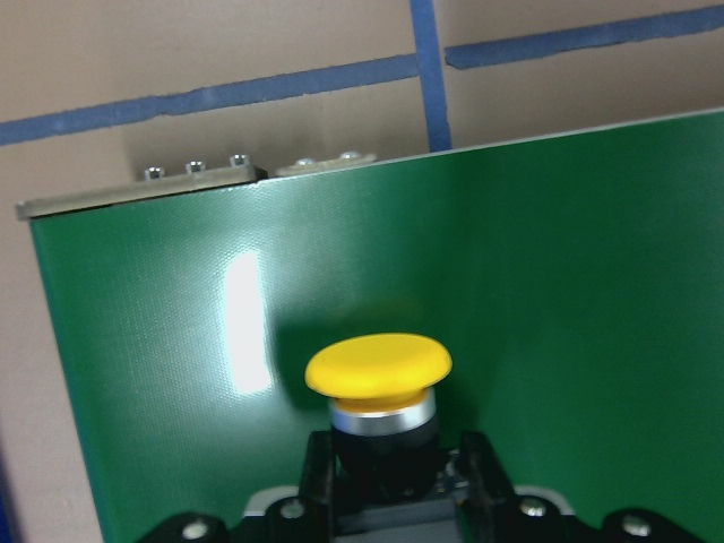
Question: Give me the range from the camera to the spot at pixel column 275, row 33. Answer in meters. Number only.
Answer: 0.230

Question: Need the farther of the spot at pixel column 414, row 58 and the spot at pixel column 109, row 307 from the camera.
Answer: spot at pixel column 414, row 58

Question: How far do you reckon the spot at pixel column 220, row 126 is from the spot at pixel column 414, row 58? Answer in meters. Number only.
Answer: 0.091

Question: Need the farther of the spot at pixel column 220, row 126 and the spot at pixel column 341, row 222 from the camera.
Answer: spot at pixel column 220, row 126

